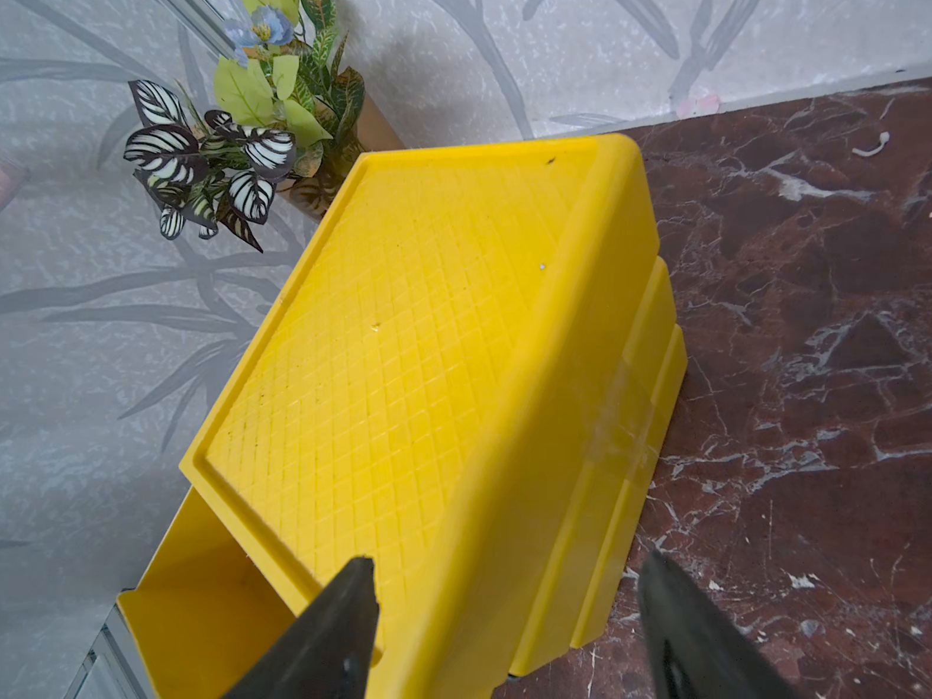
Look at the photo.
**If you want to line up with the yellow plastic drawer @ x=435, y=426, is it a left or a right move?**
left

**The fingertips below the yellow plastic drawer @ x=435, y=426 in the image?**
yes

